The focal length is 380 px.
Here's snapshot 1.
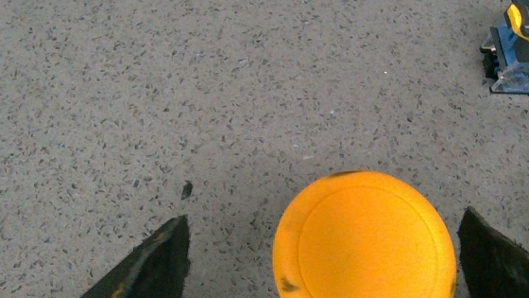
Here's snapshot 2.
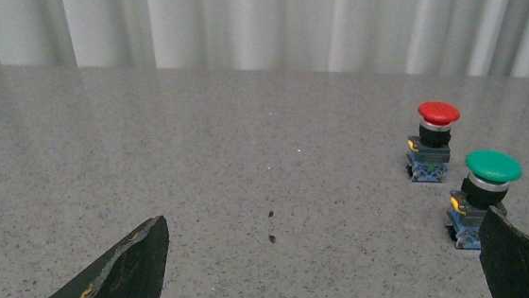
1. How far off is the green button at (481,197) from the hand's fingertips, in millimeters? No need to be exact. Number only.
226
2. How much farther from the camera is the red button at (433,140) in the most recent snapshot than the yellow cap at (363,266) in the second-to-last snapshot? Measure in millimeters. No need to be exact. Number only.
288
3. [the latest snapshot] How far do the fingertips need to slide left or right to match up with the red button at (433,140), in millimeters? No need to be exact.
right 137
